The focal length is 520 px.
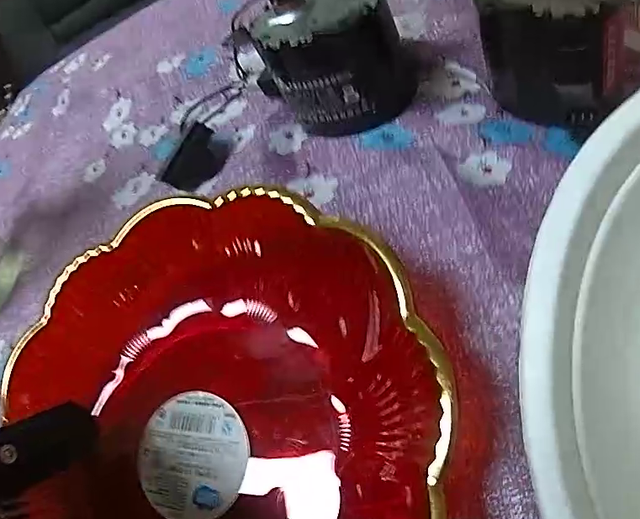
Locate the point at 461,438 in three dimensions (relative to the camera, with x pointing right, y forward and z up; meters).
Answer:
(0.038, 0.129, -0.047)

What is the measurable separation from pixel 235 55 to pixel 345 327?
0.697 feet

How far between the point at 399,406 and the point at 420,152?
0.368ft

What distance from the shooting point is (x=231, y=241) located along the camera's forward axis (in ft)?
0.54

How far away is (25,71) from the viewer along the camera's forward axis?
120.1 centimetres

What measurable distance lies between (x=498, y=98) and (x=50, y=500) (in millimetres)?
223

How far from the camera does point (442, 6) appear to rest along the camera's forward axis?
0.26 metres

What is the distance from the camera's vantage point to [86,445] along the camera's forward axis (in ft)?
0.46

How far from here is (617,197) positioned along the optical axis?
0.318ft

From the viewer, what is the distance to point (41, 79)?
0.45 meters

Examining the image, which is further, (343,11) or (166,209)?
(343,11)

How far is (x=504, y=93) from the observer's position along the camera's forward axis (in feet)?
0.62

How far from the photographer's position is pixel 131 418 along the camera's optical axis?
16.4cm

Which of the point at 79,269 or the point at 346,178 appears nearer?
the point at 79,269

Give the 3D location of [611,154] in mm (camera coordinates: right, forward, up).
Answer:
(62, 99, 27)

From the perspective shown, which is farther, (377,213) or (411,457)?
(377,213)

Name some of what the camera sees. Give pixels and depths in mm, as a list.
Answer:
- red bowl (227, 401): 157 mm

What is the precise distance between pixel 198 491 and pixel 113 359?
0.06m
